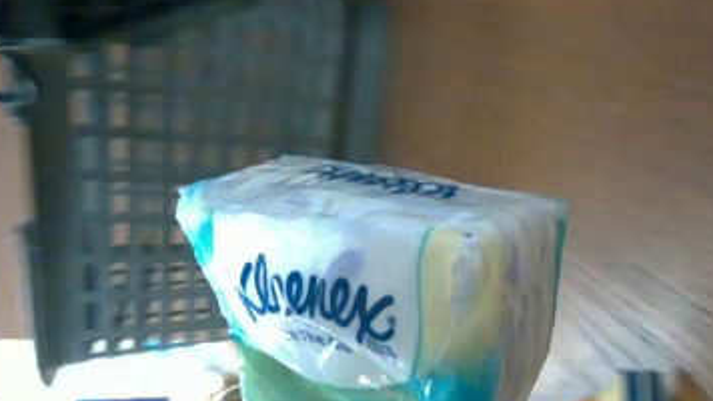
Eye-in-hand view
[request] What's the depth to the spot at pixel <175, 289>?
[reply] Depth: 58.8 cm.
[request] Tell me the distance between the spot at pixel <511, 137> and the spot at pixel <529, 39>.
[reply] Estimated: 5.2 cm.
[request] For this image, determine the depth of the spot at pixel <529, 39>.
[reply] Maybe 33.4 cm.
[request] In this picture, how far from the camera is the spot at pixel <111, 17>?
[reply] 27.4 cm, roughly.
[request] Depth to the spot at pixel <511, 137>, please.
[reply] The depth is 34.9 cm.
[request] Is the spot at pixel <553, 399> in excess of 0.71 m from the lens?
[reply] no
